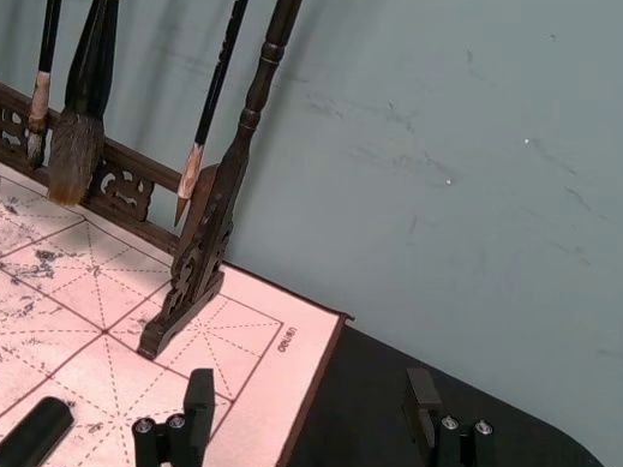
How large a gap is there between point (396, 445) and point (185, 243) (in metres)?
0.198

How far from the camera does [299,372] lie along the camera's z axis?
34.5 cm

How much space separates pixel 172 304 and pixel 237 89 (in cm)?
18.9

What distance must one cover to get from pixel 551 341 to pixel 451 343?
0.262 feet

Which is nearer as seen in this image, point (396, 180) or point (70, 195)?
point (70, 195)

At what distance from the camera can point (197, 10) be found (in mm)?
377

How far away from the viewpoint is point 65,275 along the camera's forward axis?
1.124ft

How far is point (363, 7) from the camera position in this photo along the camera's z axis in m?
0.354

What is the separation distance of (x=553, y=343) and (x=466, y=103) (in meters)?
0.214

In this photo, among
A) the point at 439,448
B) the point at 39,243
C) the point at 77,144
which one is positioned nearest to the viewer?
the point at 439,448

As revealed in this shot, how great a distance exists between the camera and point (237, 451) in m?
0.269

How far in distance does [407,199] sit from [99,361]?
26.0 centimetres

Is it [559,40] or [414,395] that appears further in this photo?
[559,40]

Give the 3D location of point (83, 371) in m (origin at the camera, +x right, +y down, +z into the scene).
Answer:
(-0.138, 0.084, 0.278)

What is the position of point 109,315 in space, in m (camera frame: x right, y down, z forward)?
(-0.142, 0.058, 0.325)

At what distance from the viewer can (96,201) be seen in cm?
33.5

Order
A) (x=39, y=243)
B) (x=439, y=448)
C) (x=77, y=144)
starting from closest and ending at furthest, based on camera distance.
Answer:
(x=439, y=448)
(x=77, y=144)
(x=39, y=243)

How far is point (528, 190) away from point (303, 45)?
0.208m

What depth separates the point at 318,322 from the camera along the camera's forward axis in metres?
0.406

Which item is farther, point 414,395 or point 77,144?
point 77,144

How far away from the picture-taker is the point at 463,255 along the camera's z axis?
397 millimetres

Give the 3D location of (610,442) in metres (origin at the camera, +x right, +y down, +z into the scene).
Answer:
(0.260, 0.182, 0.422)

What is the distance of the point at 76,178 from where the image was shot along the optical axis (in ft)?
1.008
